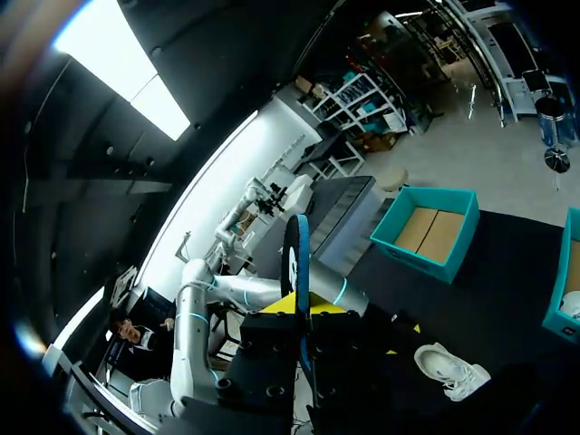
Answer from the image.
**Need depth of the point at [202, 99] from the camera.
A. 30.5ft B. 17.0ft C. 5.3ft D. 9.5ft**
D

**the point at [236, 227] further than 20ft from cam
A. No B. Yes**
A

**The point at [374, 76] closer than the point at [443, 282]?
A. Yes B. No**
B

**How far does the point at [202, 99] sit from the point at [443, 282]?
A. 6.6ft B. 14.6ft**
B

